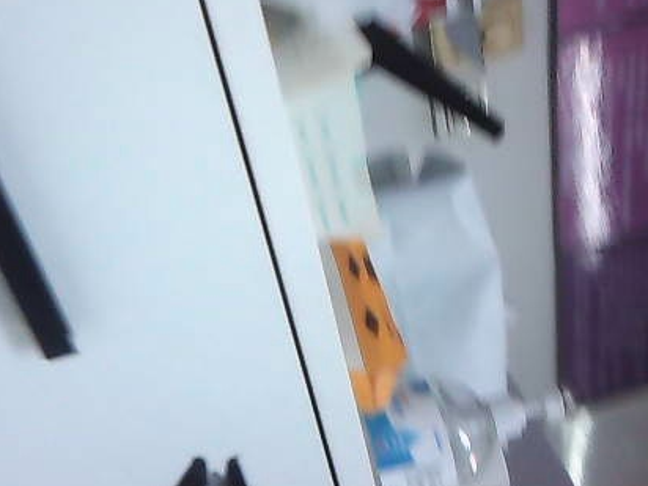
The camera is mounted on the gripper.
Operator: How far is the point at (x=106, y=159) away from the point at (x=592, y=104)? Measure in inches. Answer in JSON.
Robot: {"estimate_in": 39.3}
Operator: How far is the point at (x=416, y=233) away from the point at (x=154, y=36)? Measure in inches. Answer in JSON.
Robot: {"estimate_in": 19.1}
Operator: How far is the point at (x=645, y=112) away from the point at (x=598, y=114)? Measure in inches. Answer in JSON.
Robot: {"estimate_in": 3.1}
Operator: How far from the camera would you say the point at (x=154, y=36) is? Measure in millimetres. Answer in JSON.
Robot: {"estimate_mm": 247}
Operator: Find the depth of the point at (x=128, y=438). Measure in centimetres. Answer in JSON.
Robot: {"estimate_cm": 34.1}
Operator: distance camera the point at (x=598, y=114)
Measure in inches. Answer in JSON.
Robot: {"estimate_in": 44.4}
